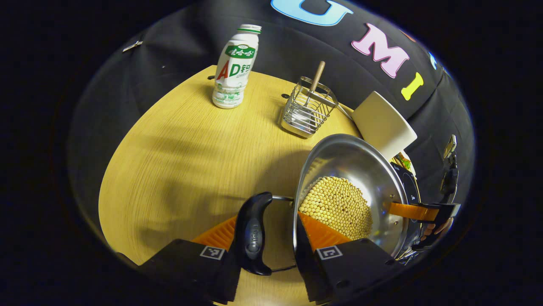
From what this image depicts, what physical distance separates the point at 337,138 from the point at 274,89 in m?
0.280

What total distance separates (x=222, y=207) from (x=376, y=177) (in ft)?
0.964

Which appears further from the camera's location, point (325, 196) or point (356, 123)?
point (356, 123)

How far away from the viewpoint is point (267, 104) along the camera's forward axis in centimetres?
30.0

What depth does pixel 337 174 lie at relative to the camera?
23.3 centimetres

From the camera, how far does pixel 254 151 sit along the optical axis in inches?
8.15

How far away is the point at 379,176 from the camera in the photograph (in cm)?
21.8

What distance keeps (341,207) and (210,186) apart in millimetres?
207

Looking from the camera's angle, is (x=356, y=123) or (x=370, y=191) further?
(x=356, y=123)

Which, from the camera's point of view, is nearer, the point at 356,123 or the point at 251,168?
the point at 251,168

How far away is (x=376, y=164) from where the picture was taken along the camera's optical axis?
216 millimetres

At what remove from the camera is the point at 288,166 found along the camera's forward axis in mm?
213

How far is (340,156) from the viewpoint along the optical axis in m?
0.220

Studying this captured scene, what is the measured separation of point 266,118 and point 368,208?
0.998ft

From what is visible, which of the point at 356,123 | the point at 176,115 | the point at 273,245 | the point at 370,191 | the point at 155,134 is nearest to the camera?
the point at 273,245

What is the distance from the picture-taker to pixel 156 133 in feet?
0.516

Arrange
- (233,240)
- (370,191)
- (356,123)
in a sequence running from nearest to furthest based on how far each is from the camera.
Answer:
(233,240) < (370,191) < (356,123)

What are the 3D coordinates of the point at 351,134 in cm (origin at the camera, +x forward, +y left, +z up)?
(37.6, -25.5, 7.8)

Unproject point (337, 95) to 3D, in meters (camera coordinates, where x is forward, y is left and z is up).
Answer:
(0.572, -0.336, 0.347)

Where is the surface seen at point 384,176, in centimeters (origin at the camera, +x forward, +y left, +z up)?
(21.1, -24.0, -5.1)

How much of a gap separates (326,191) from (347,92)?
0.630 metres

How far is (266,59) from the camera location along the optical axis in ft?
1.376

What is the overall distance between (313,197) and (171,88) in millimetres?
710
